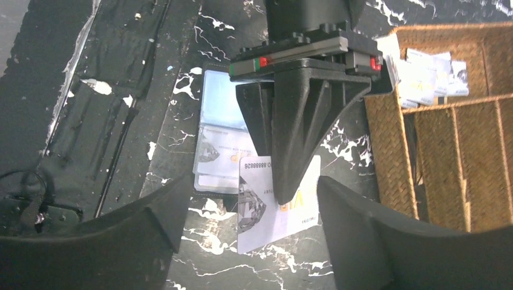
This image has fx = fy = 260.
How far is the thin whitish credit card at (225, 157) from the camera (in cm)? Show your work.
True size: about 5.5 cm
Edges: (224, 176), (229, 129)
Apparent size = sqrt((229 - 224)^2 + (176 - 129)^2) = 47 px
Depth = focal length * true size / apparent size = 260 * 5.5 / 47 = 30.4 cm
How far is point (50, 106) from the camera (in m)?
0.27
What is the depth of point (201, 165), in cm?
29.6
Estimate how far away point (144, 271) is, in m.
0.10
